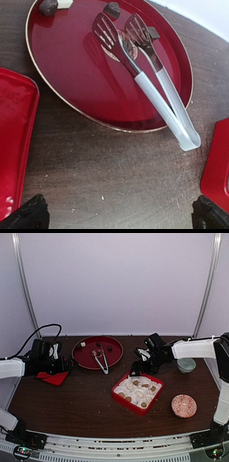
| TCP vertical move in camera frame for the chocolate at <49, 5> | up |
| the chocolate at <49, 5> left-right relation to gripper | left |
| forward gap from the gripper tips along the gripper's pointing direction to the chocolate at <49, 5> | 18.7 cm |
